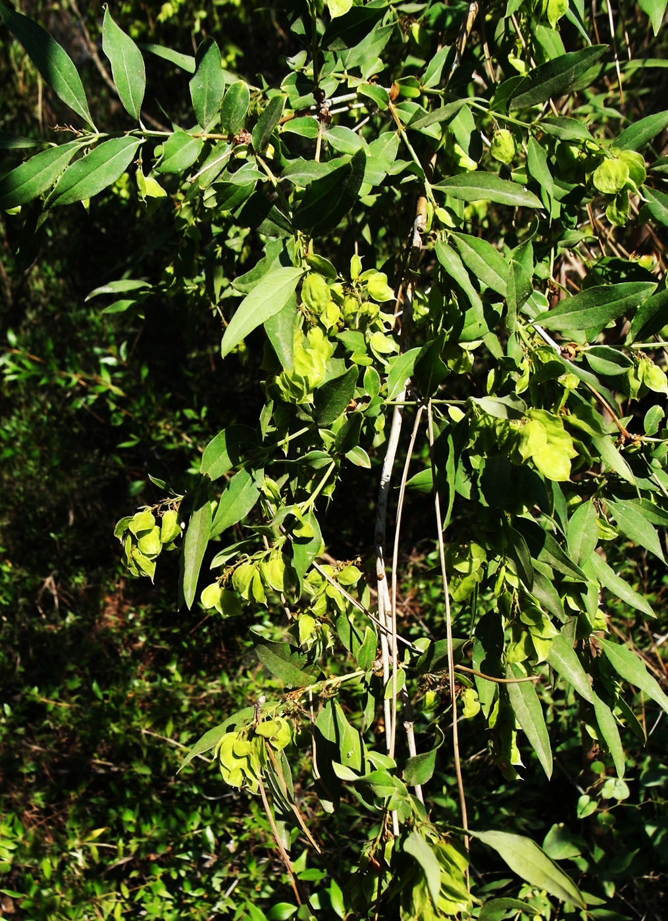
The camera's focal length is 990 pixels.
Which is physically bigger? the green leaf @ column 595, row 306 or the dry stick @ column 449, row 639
The dry stick
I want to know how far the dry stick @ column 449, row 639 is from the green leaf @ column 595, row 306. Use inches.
Approx. 7.1 inches
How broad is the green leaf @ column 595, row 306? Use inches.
Approx. 0.8 inches
